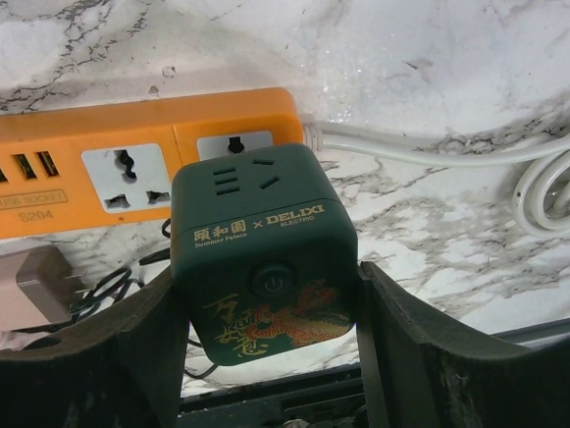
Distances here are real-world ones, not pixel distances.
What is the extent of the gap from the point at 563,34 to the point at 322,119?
0.132m

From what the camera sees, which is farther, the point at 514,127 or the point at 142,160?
the point at 514,127

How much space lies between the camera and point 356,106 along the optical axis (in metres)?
0.204

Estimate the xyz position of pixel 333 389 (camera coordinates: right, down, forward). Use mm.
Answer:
(46, 169, 366)

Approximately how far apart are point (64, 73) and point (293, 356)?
0.263 meters

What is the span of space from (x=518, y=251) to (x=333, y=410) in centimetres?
23.3

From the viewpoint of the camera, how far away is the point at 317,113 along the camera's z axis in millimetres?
203

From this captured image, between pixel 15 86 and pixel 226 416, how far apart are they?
1.085ft

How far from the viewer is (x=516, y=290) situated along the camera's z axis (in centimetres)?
31.4

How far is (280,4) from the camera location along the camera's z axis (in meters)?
0.171

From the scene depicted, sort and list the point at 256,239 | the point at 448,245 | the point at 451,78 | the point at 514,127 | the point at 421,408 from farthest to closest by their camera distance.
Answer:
1. the point at 448,245
2. the point at 514,127
3. the point at 451,78
4. the point at 256,239
5. the point at 421,408

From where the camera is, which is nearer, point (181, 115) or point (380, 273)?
point (380, 273)

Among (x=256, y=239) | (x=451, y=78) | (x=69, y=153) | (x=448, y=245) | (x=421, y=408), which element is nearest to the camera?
(x=421, y=408)

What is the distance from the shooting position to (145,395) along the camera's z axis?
93 millimetres

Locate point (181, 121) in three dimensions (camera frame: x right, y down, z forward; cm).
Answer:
(-4.5, -4.0, 16.8)

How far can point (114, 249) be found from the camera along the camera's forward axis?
9.40 inches

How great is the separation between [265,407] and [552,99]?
0.348m

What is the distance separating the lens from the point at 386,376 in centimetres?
10.9

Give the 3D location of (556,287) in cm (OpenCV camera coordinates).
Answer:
(23.4, 6.3, 32.0)

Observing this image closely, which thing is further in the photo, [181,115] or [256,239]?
[181,115]

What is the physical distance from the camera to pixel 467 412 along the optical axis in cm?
6.1

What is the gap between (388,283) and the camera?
0.116 metres

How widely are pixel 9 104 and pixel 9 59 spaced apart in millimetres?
21
